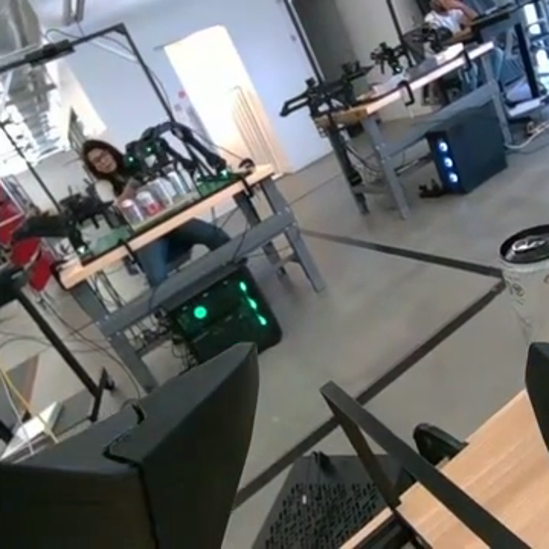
> how far ahead of the gripper tips is the slim can seen at <548, 284> along its axis
232 millimetres
> How far laterally do the gripper fingers have to travel to be aligned with the slim can seen at <548, 284>?
132 millimetres to the right
